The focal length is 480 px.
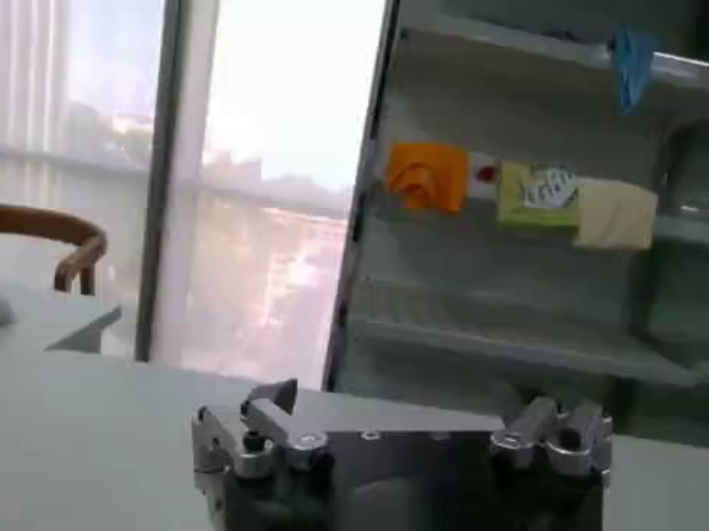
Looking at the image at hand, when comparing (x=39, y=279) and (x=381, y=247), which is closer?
(x=381, y=247)

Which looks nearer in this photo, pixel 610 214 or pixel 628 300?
pixel 610 214

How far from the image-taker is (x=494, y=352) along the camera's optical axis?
113.8 cm

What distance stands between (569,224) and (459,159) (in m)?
0.294

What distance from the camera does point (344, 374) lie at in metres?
1.524

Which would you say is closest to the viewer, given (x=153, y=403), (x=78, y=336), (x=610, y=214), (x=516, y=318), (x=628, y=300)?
(x=153, y=403)

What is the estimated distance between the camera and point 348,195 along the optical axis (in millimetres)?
1655

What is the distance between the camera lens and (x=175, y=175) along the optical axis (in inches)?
66.74

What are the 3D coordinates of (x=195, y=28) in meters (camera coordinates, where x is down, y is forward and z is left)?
(-0.797, 1.616, 0.532)

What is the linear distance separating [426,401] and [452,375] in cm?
12.3

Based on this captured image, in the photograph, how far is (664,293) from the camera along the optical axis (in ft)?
4.673

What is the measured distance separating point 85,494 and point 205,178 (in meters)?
1.449

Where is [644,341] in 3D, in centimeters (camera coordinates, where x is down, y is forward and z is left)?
(22.6, 138.4, -86.6)

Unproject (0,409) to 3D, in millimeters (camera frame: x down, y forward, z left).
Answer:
(135, 450, 331)

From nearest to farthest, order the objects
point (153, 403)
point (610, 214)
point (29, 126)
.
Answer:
1. point (153, 403)
2. point (610, 214)
3. point (29, 126)

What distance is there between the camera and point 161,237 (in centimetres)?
172.8

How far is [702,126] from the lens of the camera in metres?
1.372

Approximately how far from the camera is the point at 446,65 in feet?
4.637

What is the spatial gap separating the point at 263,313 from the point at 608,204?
3.873 feet

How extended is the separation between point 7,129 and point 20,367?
61.02 inches

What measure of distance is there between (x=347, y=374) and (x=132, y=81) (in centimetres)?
123.6

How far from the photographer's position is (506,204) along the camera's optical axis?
1.082m

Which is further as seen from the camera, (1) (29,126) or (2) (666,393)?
(1) (29,126)
